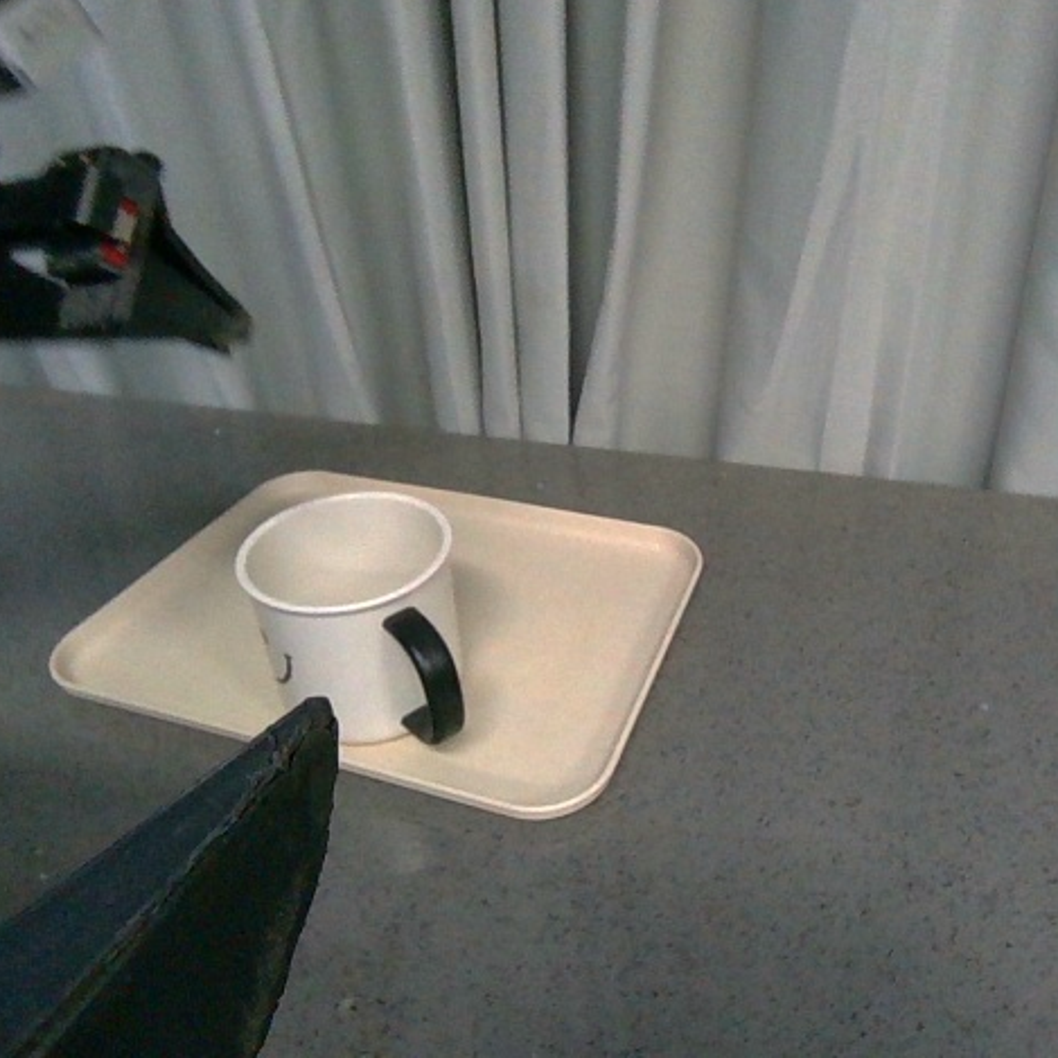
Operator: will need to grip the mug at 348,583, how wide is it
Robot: about 3.3 inches
